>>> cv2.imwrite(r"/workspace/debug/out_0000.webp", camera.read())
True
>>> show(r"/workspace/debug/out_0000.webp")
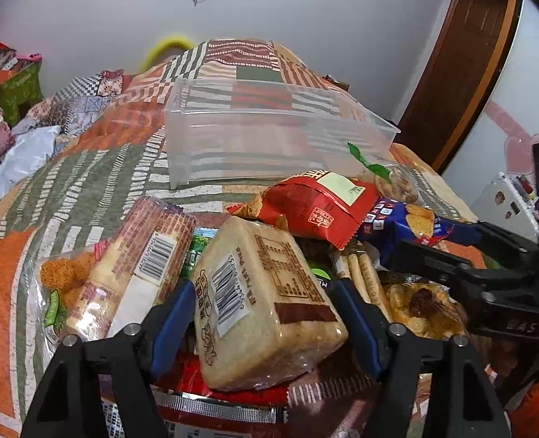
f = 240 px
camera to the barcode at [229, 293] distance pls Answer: 9.1 cm
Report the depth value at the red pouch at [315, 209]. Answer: 14.7 cm
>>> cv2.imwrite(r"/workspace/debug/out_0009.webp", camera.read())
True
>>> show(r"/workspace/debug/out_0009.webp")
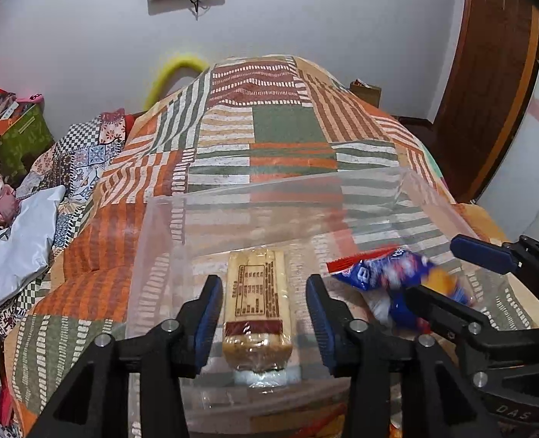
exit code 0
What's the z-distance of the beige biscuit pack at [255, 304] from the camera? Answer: 12.1 cm
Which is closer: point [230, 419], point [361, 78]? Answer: point [230, 419]
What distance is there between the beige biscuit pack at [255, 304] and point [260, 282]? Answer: 1.5 cm
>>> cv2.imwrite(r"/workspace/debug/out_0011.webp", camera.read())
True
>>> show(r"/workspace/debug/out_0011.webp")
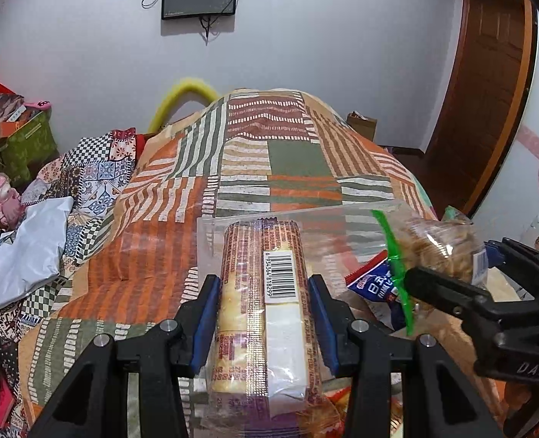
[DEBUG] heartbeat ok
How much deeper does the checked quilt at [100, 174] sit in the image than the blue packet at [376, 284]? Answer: 45.1 cm
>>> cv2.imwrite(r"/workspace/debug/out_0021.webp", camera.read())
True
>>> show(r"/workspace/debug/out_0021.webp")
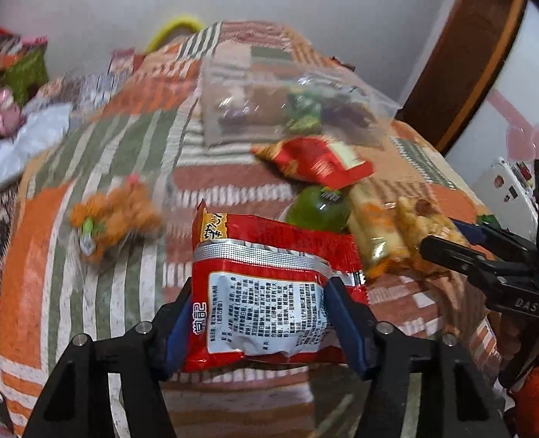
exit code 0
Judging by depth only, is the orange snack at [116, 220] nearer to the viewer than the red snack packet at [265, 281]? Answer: no
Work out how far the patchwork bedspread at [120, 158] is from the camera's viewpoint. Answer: 20.4 cm
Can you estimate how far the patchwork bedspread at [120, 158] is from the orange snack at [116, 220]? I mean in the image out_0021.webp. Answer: 10.4 cm
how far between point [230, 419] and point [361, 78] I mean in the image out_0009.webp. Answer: 184.0 cm
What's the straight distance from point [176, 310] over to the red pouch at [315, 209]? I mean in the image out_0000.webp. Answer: 10.0 cm
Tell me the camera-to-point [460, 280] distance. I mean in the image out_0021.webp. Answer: 15.9 cm
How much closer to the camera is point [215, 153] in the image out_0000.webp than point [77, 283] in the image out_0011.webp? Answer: 4.4 cm
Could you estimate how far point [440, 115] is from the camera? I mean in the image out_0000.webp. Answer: 150.8 cm
